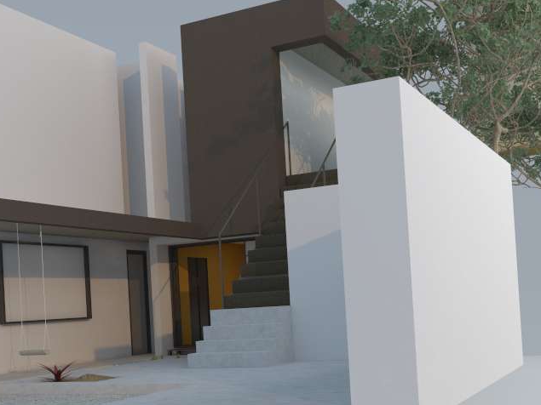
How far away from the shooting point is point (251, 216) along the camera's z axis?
12.7 meters

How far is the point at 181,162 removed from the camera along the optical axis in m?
15.0

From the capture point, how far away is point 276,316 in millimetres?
9714

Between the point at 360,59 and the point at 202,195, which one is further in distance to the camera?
the point at 202,195

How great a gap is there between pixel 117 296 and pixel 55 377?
502cm

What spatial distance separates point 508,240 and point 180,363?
4.86 metres

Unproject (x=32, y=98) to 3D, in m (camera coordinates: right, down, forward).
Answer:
(-3.89, -1.69, 12.81)

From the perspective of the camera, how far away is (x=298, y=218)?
988 centimetres

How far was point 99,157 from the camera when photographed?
46.2 feet

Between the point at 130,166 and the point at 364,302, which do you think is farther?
the point at 130,166

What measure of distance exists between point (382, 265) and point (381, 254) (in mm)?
76

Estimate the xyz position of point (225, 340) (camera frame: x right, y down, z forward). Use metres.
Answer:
(-0.58, 1.78, 9.59)

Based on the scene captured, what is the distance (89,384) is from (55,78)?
677 cm

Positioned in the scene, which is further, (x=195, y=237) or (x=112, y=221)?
(x=195, y=237)

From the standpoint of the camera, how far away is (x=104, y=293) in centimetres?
1369

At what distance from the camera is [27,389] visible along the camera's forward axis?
862 cm

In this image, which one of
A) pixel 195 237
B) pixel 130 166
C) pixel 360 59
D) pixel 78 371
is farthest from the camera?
pixel 130 166

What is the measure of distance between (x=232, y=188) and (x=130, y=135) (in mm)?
3496

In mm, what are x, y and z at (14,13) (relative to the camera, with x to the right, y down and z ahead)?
(-4102, -3018, 12722)

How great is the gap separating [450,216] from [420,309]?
1.23 m

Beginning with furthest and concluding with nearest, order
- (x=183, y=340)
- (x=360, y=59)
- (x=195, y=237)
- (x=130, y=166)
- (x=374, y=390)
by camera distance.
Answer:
(x=130, y=166)
(x=183, y=340)
(x=195, y=237)
(x=360, y=59)
(x=374, y=390)

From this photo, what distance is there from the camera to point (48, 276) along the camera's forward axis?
12.5m

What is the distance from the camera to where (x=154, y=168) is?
46.4 feet
